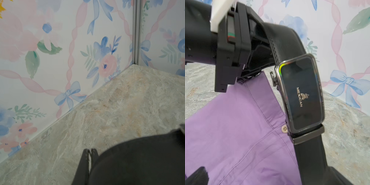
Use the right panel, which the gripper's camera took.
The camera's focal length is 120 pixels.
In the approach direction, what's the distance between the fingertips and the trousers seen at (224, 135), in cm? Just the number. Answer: 12.2
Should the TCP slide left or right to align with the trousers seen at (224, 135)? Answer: left
